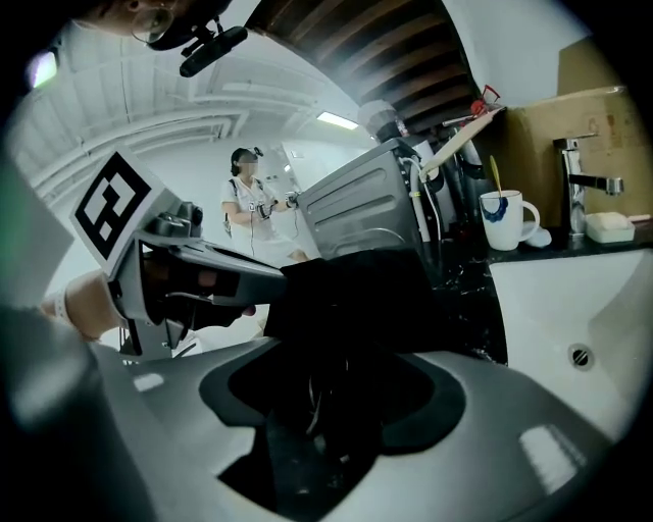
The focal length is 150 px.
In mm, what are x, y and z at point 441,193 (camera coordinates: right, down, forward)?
(884, -513, 965)

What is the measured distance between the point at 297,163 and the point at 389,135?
155.2 centimetres

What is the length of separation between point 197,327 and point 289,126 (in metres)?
3.060

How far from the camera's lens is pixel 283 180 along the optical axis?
210.6 cm

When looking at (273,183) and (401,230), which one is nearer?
(401,230)

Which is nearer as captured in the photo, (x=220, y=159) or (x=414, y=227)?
(x=414, y=227)

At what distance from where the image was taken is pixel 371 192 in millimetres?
500

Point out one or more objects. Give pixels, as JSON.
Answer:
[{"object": "fabric", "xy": [337, 297]}, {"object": "faucet", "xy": [582, 189]}, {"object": "thin cord", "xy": [318, 407]}]

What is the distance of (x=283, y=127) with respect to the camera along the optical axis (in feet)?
6.825

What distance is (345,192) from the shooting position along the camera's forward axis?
0.564 m

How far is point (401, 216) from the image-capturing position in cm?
47.6

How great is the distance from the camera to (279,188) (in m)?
2.045

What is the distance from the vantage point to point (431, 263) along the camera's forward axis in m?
0.257

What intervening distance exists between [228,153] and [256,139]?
0.549 m

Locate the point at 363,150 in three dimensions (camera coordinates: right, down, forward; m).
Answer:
(1.068, -3.092, 3.739)

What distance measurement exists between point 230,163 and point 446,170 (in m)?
2.413

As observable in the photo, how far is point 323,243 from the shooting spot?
767mm

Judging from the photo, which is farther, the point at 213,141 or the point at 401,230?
the point at 213,141
